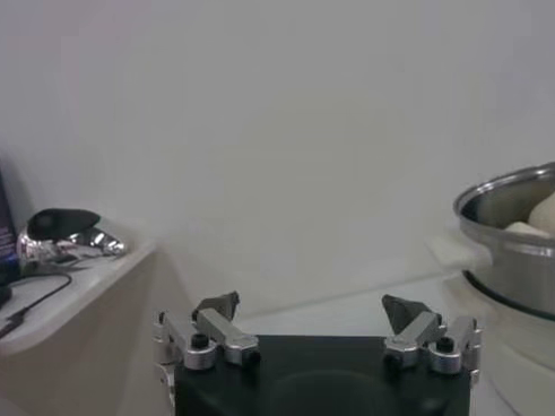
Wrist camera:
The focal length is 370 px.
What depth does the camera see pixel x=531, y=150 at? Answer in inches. about 25.5 in
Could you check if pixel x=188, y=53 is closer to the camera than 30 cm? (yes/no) no
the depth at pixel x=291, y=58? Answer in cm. about 65.3 cm
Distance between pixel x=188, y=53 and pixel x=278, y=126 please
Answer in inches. about 8.0 in
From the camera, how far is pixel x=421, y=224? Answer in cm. about 69.2 cm
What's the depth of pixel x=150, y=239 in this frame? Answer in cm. about 74.4 cm
